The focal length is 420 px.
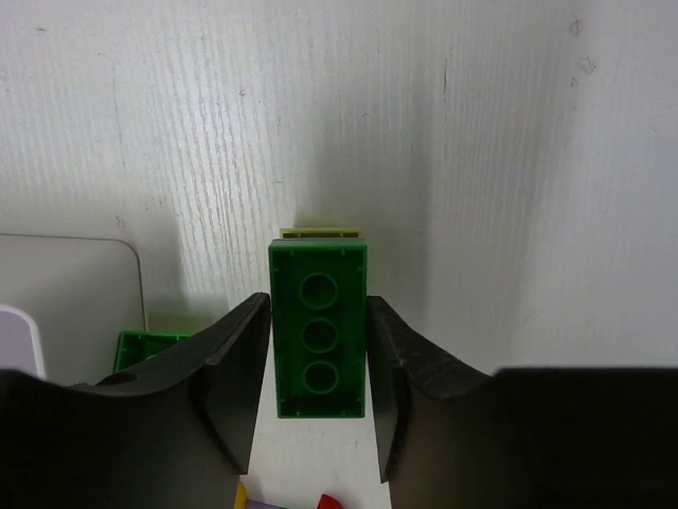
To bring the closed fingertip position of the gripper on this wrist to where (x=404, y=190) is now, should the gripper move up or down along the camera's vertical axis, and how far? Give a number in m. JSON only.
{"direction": "up", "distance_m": 0.046}

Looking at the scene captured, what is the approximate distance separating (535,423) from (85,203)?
19.4cm

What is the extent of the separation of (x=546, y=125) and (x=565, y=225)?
4.4cm

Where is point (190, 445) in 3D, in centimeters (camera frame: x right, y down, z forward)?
(-2.6, 3.4, 7.6)

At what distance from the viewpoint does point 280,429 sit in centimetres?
21.5

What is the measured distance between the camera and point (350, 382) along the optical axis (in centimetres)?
14.5

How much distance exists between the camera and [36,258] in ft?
0.50

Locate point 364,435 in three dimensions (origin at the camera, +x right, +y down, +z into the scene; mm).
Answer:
(18, 92, 216)

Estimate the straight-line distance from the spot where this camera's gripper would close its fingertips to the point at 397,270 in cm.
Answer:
5.4

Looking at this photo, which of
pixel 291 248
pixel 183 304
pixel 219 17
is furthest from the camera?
pixel 183 304

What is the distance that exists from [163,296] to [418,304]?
0.390 feet

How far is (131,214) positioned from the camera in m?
0.18

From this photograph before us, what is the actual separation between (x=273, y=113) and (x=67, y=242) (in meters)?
0.10

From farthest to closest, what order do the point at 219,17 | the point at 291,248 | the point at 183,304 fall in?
the point at 183,304, the point at 219,17, the point at 291,248

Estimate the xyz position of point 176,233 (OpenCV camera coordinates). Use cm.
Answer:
(-6.8, -1.1, 18.4)

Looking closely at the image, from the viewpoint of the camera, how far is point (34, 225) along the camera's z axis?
183mm

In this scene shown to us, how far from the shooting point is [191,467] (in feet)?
0.25

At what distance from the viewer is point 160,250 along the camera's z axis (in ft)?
0.61

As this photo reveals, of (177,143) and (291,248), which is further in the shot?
(177,143)

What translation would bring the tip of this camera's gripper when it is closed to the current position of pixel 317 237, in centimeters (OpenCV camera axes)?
(0.0, -2.5, 0.7)

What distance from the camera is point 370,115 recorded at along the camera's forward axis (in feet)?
0.55

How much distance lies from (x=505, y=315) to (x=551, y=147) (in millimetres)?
77

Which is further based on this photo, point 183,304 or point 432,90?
point 183,304

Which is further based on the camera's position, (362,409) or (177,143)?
(177,143)

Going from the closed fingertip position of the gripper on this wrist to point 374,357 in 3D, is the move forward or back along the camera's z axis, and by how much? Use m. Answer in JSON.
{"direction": "back", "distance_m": 0.020}

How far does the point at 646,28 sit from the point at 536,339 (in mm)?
136

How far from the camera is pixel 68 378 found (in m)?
0.14
